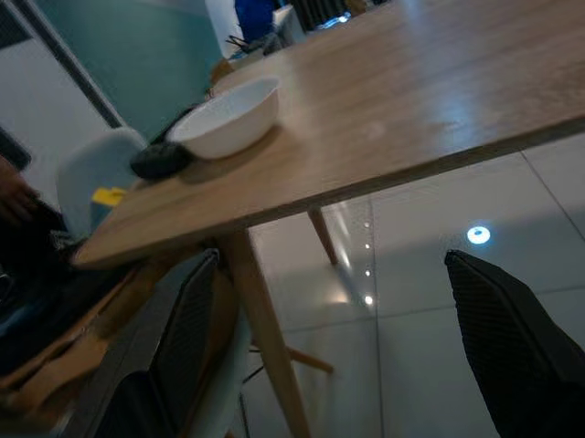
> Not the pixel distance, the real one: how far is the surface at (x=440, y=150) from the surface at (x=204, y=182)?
I'd say 26.3 centimeters.
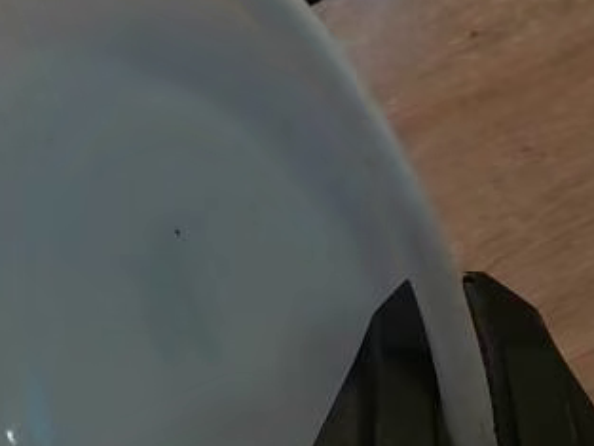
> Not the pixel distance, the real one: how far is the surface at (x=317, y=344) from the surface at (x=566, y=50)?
I'd say 27.7 centimeters.
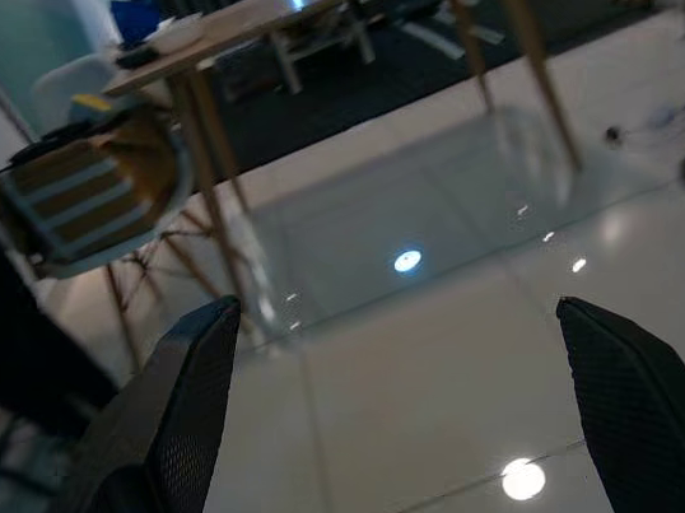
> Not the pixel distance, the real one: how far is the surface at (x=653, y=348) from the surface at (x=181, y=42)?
I'd say 124.5 centimeters.
